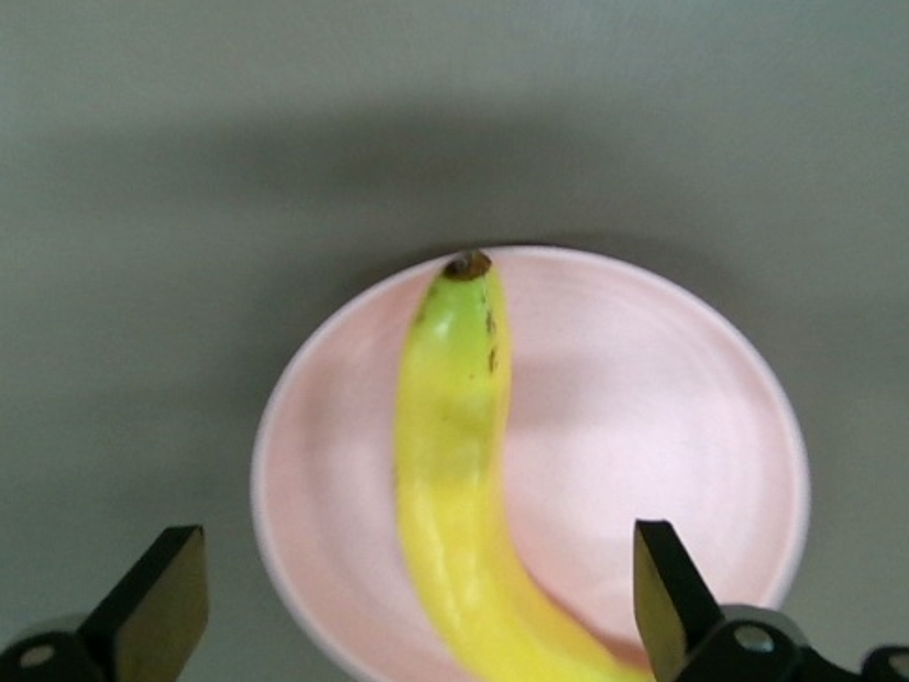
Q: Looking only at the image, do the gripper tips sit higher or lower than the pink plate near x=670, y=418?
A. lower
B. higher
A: A
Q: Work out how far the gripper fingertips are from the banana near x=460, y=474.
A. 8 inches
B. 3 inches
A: B
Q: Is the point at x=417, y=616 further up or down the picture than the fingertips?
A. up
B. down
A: B
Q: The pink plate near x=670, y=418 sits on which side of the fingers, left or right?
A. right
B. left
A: A
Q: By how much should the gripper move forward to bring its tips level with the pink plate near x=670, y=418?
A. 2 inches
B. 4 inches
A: B
